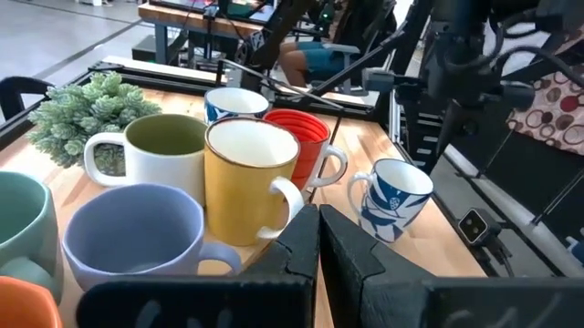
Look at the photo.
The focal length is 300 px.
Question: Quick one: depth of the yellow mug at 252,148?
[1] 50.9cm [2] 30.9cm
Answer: 2

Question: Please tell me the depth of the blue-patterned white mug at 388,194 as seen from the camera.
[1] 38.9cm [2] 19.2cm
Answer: 1

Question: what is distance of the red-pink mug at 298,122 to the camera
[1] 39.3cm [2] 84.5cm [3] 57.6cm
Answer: 1

